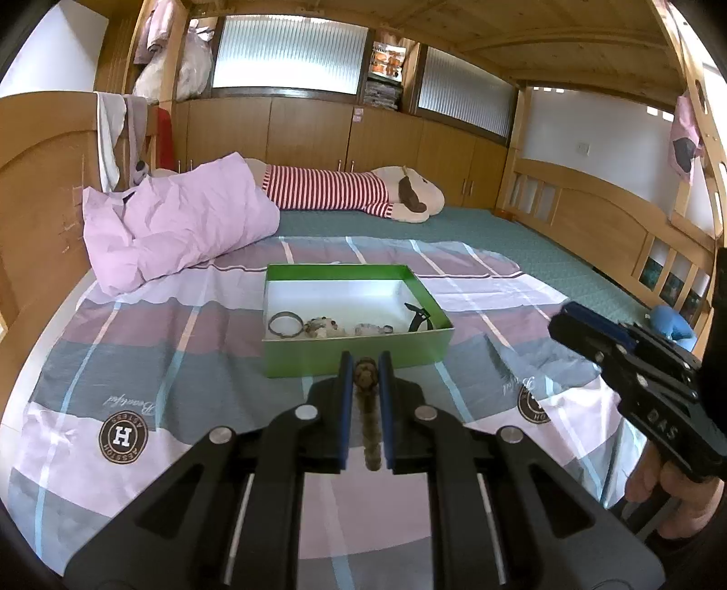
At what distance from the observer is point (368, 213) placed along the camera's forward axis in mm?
1111

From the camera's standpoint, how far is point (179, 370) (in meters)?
0.324

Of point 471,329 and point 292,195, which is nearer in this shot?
point 471,329

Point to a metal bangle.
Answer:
[285,326]

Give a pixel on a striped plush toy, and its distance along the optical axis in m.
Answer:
(355, 191), 1.080 m

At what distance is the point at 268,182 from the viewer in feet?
3.136

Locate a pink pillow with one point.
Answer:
[177,218]

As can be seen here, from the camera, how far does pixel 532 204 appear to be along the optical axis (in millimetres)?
1402

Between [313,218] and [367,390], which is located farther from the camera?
[313,218]

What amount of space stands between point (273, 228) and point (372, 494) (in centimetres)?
69.1

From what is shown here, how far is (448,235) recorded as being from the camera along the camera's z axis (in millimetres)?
1024

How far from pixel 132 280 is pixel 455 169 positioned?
158.0 cm

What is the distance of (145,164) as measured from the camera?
23.93 inches

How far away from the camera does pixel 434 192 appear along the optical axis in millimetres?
1185

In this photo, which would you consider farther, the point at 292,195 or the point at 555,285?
the point at 292,195

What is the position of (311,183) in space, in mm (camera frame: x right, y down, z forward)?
(-204, -410, 1028)

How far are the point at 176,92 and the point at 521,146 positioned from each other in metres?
1.914

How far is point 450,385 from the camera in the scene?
0.391m

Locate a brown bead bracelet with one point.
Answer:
(369, 409)

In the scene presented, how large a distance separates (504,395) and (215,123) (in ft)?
4.474

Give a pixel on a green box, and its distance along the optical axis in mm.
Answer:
[359,347], 361 mm

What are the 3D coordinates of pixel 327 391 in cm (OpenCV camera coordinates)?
(-1.3, 3.6, 9.3)

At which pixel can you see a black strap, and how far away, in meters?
(418, 316), 0.417 meters
